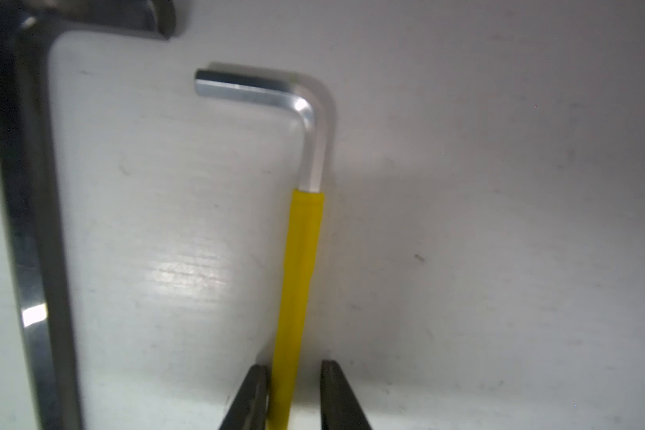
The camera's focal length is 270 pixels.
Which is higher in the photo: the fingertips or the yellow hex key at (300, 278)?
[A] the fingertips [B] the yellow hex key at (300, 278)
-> B
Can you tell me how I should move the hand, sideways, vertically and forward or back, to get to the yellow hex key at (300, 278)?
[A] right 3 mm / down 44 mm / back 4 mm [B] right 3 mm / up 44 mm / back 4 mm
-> B
